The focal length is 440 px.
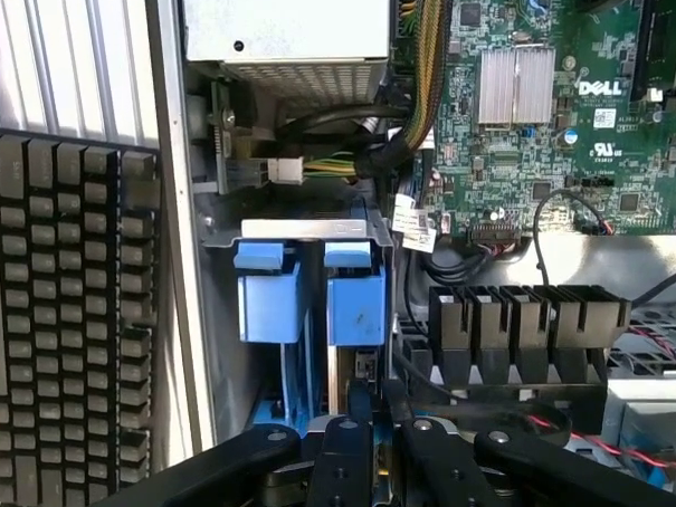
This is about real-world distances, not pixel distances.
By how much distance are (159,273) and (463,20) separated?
26.0 centimetres

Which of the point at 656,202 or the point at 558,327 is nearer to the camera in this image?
the point at 558,327

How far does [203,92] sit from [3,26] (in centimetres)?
24.8

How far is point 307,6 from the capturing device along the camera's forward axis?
5.21 inches

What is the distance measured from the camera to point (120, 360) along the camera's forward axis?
31.9cm

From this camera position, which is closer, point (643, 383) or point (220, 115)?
point (220, 115)

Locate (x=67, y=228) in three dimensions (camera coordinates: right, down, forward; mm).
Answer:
(-180, -17, 291)

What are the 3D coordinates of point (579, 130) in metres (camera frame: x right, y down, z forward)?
(0.154, -0.079, 0.277)

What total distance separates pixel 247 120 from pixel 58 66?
0.696 feet

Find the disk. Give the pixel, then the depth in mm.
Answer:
(355, 308), 163 mm

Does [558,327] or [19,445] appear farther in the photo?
[19,445]

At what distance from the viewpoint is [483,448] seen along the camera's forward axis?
96mm

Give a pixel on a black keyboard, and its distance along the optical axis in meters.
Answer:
(64, 319), 0.309 meters

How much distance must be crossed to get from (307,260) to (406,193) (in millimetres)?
82

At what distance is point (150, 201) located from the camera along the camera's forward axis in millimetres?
299

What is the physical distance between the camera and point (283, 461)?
96mm

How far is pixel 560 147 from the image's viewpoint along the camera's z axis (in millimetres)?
279

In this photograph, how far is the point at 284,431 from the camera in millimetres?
102

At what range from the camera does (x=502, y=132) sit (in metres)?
0.279
